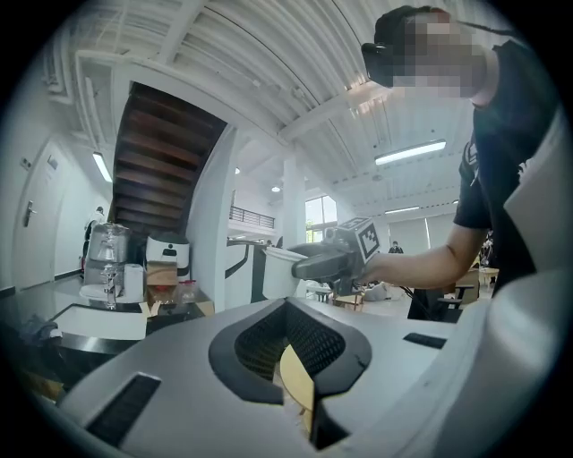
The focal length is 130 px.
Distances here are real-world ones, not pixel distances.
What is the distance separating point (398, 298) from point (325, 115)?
409.2 centimetres

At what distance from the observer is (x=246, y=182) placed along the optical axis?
7464 mm

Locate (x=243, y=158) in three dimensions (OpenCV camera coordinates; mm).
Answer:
(-1908, -3148, 5458)

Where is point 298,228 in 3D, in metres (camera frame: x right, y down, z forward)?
(0.151, -0.012, 1.638)

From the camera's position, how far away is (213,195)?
53.45 inches

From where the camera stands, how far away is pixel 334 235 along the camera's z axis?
27.2cm

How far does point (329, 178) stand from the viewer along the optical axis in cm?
285.9

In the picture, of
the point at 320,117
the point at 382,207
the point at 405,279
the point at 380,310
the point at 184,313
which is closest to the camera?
the point at 405,279

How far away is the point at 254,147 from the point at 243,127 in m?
4.034

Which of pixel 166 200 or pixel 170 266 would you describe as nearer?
pixel 170 266

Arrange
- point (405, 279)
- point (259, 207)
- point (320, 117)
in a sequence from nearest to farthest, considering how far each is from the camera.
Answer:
point (405, 279) < point (320, 117) < point (259, 207)

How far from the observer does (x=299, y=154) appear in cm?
191.8

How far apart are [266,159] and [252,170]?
44.58 inches

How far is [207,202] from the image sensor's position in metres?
1.486

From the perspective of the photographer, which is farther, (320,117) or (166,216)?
(166,216)

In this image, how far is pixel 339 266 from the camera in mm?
221

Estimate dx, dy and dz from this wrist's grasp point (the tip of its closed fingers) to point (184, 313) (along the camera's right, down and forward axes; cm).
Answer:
(-53.0, 38.1, 42.5)

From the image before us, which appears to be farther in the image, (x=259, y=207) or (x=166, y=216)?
(x=259, y=207)

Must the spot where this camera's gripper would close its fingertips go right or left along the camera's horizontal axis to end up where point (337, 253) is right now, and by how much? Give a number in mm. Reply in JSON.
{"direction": "right", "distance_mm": 84}

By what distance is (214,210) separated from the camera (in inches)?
49.12

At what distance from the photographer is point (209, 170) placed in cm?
178.7

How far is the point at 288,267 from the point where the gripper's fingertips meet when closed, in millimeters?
95

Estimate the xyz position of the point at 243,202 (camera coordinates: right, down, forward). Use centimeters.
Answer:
(-246.6, -154.8, 747.7)

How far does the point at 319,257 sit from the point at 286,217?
5.077 feet

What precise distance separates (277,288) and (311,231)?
690.7cm

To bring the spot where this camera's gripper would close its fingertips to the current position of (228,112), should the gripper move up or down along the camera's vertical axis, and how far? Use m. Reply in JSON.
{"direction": "up", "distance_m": 1.307}

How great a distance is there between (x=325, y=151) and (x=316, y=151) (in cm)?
15.4
